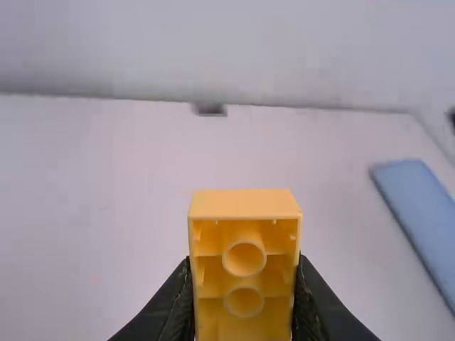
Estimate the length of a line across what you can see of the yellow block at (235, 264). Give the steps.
Physical size ~ 3.2 cm
Opposite edges: (190, 264), (298, 264)
Size in the image = 298 - 190 = 108 px
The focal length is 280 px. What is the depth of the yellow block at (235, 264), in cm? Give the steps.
Distance from the camera = focal length * physical size / size in the image = 280 * 3.2 / 108 = 8.3 cm
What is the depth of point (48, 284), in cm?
27.0
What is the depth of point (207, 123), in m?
0.48
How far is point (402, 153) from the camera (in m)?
0.77
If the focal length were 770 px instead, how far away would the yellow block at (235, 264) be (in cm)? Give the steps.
Distance from the camera = focal length * physical size / size in the image = 770 * 3.2 / 108 = 22.8 cm
